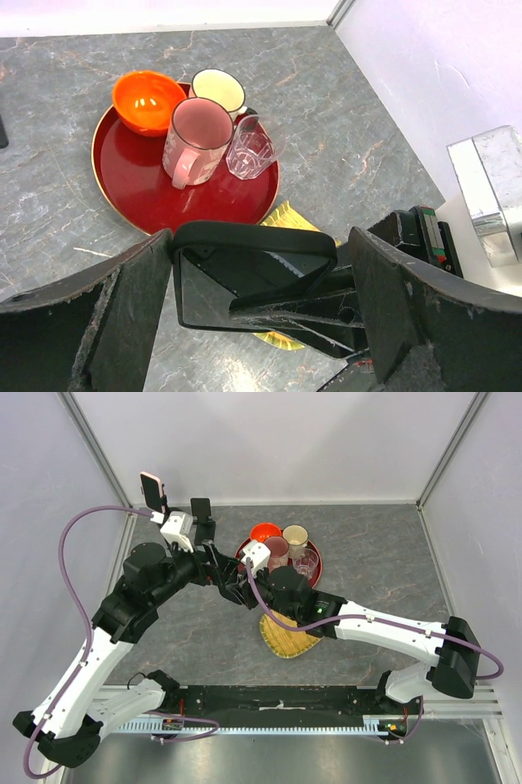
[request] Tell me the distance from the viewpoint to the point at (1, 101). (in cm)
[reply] 46.4 cm.
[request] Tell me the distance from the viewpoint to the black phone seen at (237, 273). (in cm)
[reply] 16.4 cm.
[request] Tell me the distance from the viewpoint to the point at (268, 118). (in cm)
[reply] 65.4 cm.
